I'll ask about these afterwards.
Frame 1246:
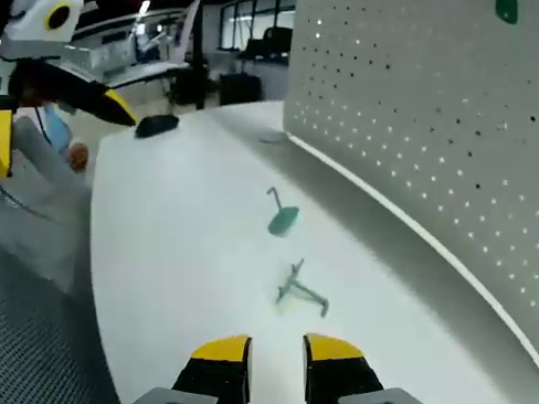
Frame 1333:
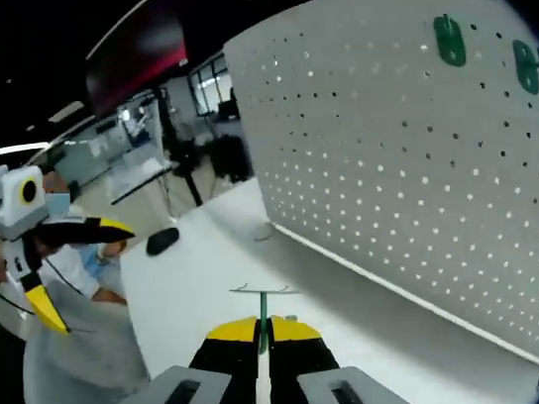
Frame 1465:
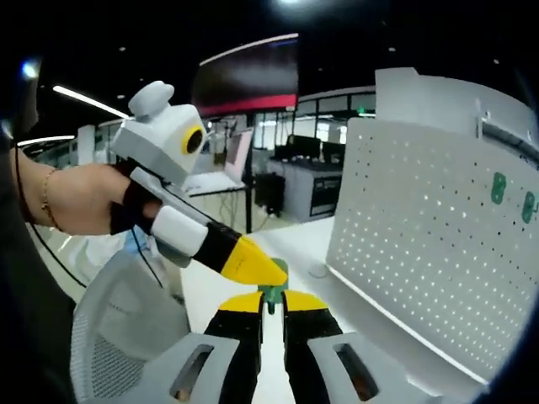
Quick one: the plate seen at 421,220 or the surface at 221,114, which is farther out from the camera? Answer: the surface at 221,114
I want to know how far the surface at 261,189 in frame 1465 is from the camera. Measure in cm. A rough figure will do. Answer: 280 cm
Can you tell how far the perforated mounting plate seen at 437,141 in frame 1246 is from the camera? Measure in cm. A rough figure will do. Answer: 21 cm
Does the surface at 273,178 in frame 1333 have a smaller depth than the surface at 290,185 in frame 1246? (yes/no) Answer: no
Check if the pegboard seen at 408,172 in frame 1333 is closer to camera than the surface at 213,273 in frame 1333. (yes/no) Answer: yes
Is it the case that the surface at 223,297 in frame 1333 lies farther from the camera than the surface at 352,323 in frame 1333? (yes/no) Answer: yes
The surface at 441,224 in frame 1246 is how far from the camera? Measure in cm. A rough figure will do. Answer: 23 cm
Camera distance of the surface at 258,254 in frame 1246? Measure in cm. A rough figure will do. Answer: 22 cm
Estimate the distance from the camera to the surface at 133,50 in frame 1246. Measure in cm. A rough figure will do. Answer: 349 cm
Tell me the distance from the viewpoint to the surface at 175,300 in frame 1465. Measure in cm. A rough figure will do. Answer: 29 cm
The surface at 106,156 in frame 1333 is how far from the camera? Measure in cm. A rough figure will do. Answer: 386 cm
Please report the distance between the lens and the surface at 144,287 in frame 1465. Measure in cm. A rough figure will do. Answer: 22 cm
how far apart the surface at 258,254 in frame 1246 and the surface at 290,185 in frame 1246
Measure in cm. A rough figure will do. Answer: 13 cm
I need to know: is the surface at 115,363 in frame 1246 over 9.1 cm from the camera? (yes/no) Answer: yes
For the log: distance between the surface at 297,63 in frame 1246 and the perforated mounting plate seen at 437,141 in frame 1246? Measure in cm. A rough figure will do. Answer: 26 cm
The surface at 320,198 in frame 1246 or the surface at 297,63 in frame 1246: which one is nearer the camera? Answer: the surface at 320,198 in frame 1246
